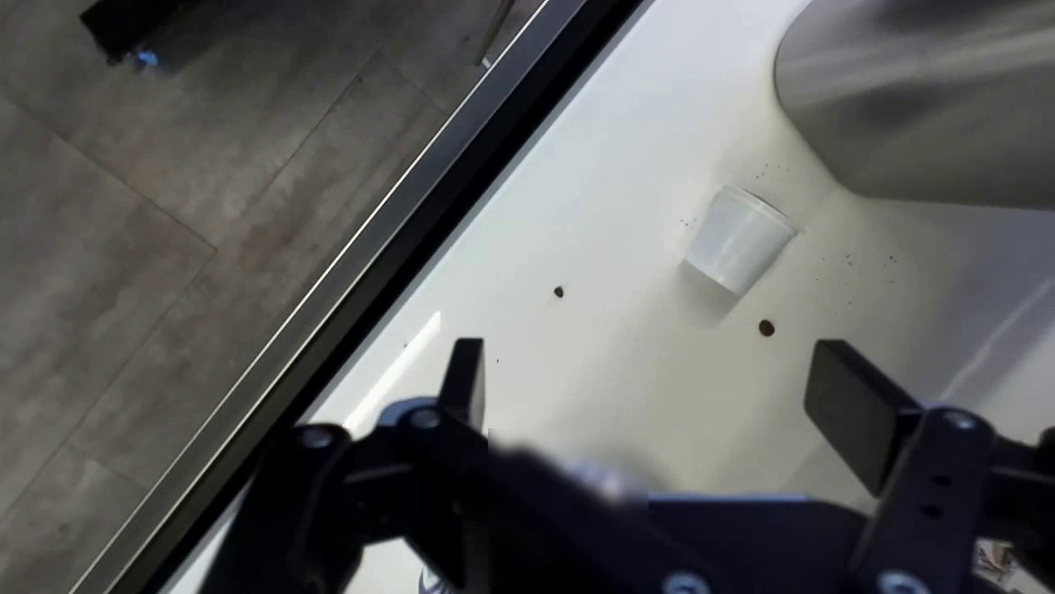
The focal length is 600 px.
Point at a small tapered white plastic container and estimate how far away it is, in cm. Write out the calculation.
Position in the image: (738, 239)
Endpoints: (714, 282), (763, 201)
Size in the image = √((763 - 714)² + (282 - 201)²) = 95 px
Real size ≈ 4.6 cm
Depth = focal length × real size / size in the image = 600 × 4.6 / 95 = 29.1 cm
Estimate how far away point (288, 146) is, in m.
1.119
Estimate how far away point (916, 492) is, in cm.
8.9
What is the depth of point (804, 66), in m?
0.297
